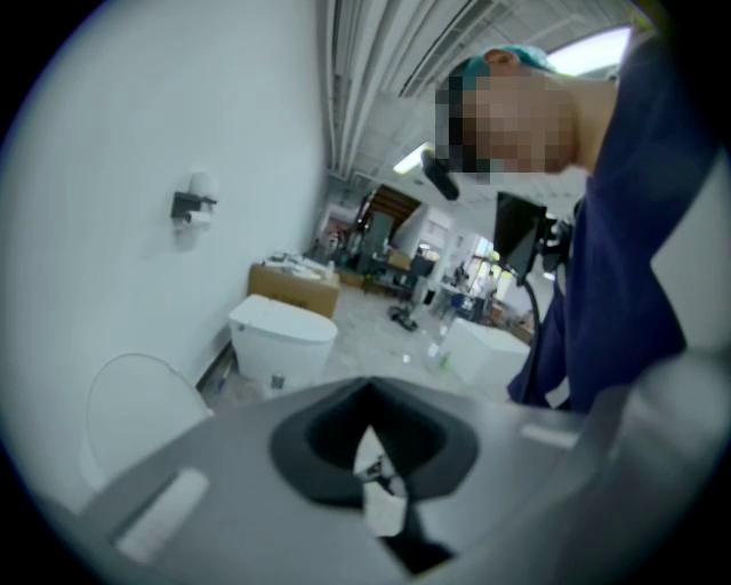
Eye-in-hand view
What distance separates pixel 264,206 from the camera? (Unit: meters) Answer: 1.165 m.
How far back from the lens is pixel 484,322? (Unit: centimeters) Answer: 396.4 cm.
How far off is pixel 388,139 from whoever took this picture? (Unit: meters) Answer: 2.120 m.
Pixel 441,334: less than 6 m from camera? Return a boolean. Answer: True
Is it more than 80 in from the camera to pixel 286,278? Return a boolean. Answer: False
